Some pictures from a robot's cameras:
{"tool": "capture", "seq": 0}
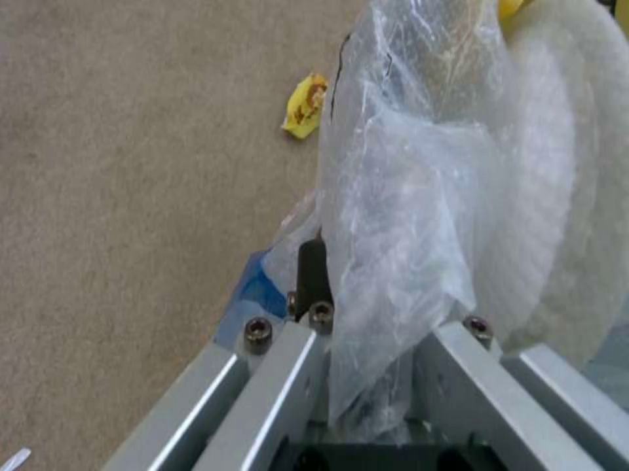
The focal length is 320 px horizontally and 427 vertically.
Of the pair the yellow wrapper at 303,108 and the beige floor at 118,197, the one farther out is the yellow wrapper.
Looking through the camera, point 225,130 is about 42.0 cm away.
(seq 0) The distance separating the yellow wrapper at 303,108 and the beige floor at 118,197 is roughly 24.3 cm.
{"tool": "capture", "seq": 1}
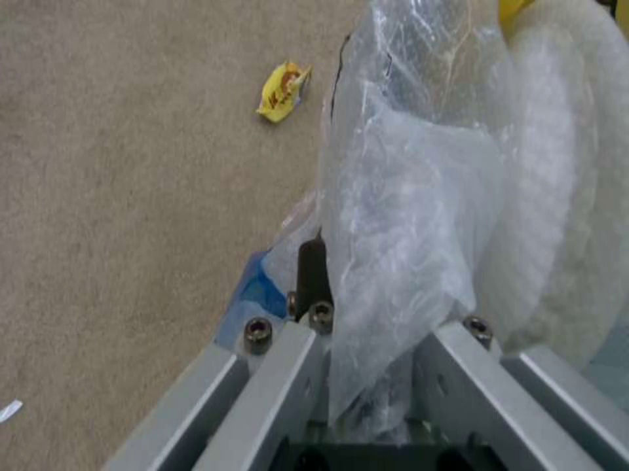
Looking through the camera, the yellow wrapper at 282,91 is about 47.7 cm away.
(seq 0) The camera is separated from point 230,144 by 41.6 cm.
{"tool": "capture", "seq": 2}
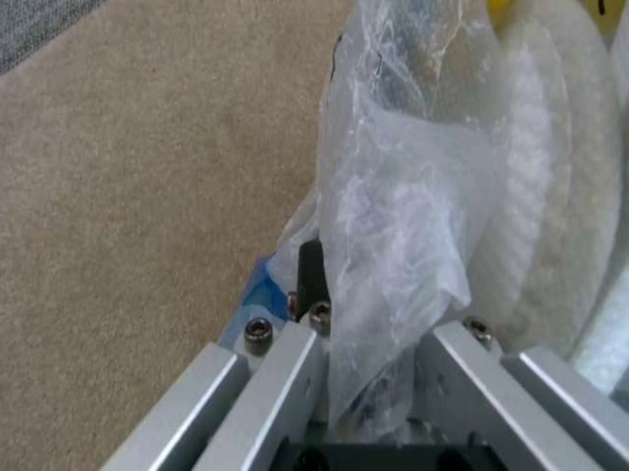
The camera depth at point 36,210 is 29.4 cm.
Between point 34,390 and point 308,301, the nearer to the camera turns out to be point 308,301.
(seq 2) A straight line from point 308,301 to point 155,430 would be 5.9 cm long.
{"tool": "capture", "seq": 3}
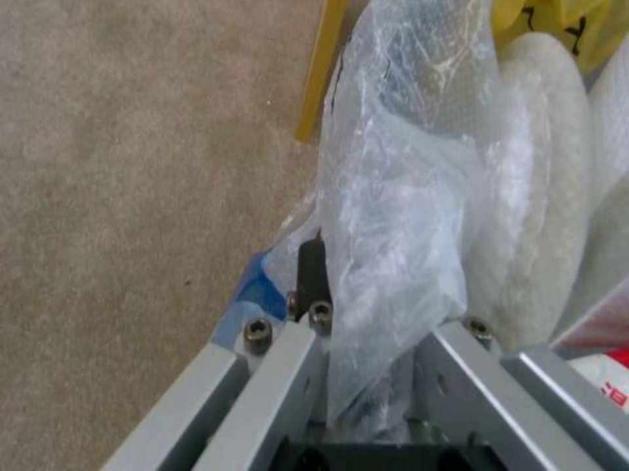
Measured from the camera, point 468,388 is 7.5 cm away.
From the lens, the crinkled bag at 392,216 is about 9.7 cm away.
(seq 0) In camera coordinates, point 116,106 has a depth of 39.2 cm.
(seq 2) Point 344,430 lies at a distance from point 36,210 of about 33.8 cm.
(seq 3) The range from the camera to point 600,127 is 12.3 cm.
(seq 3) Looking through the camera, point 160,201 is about 43.9 cm away.
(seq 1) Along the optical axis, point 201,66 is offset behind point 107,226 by 9.4 cm.
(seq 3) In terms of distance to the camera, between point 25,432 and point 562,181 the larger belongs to point 25,432.
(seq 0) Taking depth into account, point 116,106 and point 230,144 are 14.1 cm apart.
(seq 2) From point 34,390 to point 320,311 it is 28.2 cm.
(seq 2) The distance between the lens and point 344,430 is 9.3 cm.
